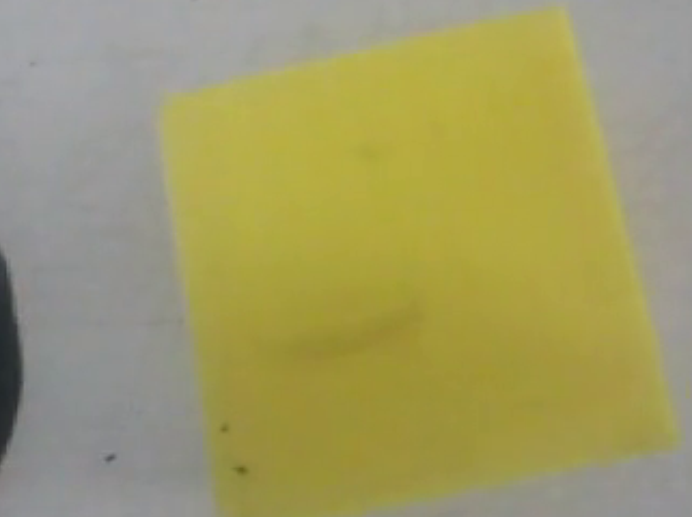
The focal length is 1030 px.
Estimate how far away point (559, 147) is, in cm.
14.7
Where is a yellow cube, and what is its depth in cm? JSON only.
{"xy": [421, 313], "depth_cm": 14.3}
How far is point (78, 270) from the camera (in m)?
0.208
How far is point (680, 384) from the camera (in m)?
0.190
